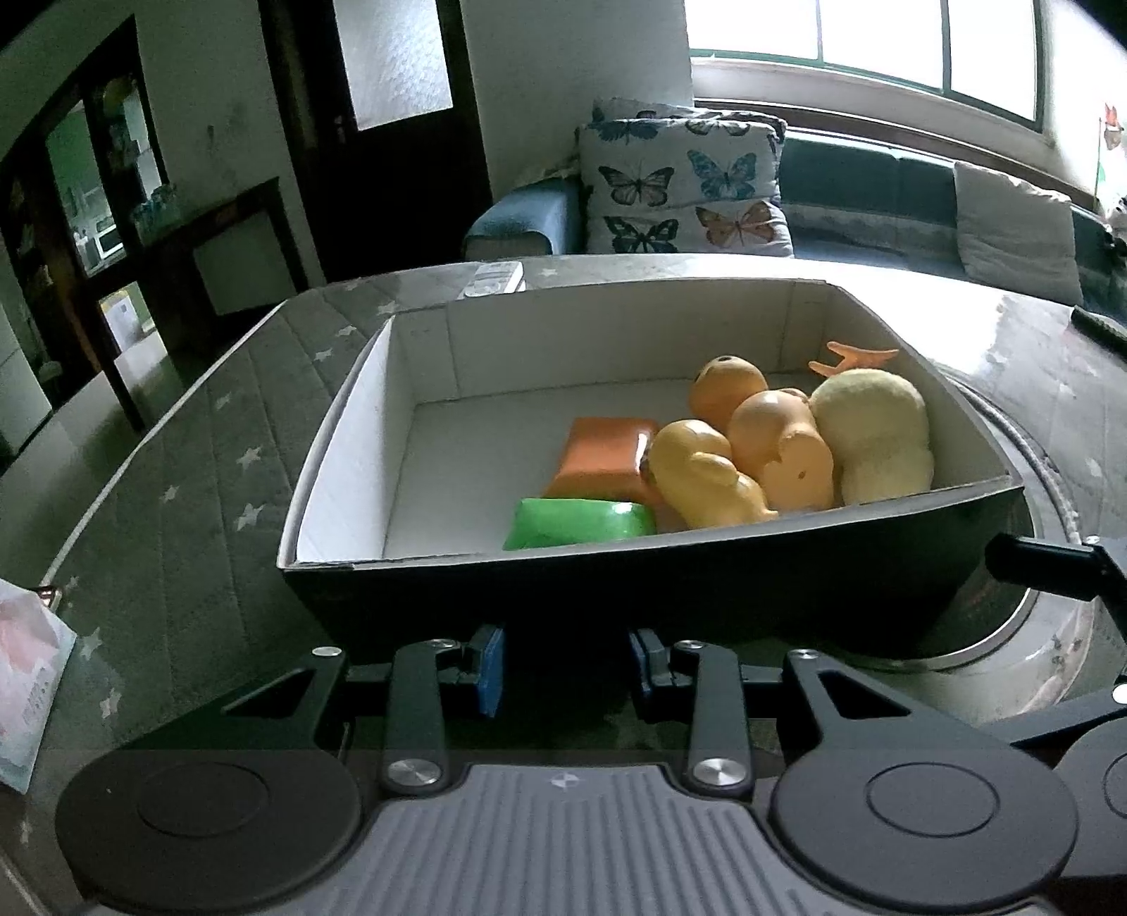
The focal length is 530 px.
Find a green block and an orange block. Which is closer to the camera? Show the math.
Green block: at (578, 523), depth ≈ 20.2 cm
Orange block: at (606, 455), depth ≈ 23.8 cm
Compare the depths: 20.2 < 23.8
Closer to the camera: green block
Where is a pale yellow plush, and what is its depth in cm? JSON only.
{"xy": [874, 437], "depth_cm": 20.3}
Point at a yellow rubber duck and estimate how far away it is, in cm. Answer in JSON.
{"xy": [705, 476], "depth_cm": 20.1}
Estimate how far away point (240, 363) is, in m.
0.455
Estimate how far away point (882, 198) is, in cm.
134.3
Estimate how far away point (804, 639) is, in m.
0.193
